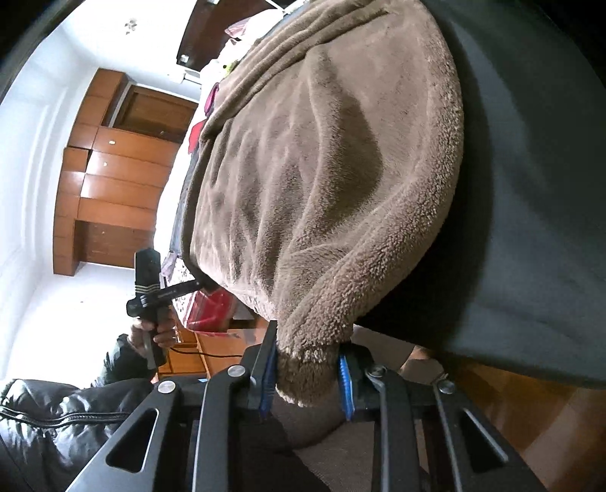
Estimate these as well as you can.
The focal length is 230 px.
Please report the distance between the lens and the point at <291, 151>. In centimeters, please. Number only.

14.9

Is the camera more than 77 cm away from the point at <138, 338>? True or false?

False

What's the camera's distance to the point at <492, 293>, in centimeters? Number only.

6.8

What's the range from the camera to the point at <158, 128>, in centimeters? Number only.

287.6

